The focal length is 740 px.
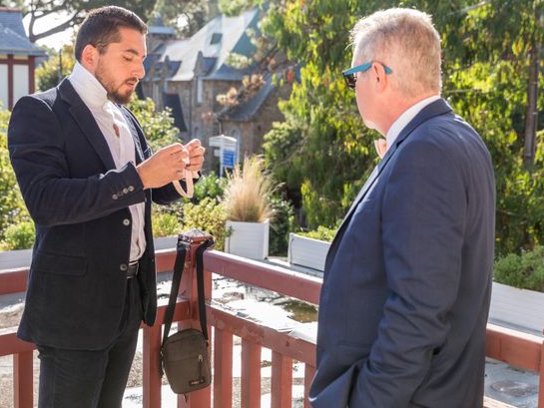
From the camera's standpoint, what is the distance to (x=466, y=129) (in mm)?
1823

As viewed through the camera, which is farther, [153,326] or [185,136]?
[185,136]

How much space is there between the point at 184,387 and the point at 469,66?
8.94 meters

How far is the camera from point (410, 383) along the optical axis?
5.47 ft

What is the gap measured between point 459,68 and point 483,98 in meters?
0.60

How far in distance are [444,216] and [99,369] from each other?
140cm

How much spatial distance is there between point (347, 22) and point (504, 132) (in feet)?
9.34

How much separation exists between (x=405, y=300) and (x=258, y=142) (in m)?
30.9

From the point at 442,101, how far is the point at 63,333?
143 cm

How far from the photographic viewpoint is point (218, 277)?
10.3 m

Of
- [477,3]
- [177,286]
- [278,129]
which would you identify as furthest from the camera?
[278,129]

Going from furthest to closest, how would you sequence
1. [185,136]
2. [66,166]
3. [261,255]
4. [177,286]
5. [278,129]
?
[185,136]
[278,129]
[261,255]
[177,286]
[66,166]

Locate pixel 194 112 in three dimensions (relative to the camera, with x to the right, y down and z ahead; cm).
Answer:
(-403, -475, 3812)

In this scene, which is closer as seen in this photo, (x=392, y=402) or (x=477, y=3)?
(x=392, y=402)

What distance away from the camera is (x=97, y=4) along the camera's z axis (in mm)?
39239

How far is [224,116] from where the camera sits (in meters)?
33.1

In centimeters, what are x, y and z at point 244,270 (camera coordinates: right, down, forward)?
(-11, 25, 279)

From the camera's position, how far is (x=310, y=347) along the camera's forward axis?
244 cm

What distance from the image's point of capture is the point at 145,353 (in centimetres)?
304

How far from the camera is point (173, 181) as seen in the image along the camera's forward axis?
251cm

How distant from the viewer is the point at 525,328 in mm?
8482

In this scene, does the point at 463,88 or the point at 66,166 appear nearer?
the point at 66,166

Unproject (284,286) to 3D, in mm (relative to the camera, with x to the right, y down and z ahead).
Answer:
(45, 289, 2573)
